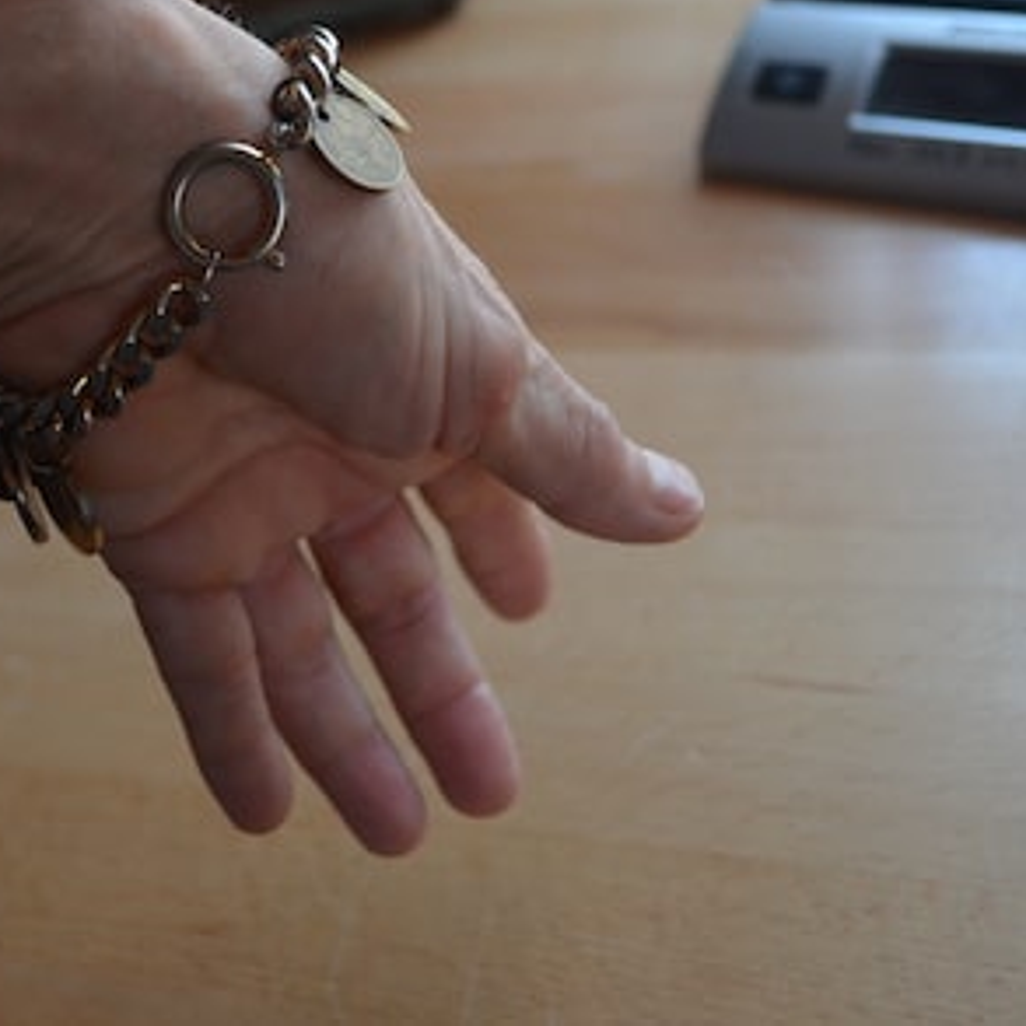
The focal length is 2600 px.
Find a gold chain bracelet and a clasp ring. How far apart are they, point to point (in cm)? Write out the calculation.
Gold chain bracelet: pixel (187, 299), depth ~ 38.0 cm
Clasp ring: pixel (267, 197), depth ~ 37.8 cm
Gap across the image ~ 1.9 cm
Depth gap = 38.0 - 37.8 = 0.2 cm
Straight-line distance = sqrt(gap across the image**2 + depth gap**2) = sqrt(1.9**2 + 0.2**2) = 1.9 cm
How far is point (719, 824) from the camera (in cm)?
38.4
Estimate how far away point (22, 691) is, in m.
0.45
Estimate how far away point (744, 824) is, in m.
0.38
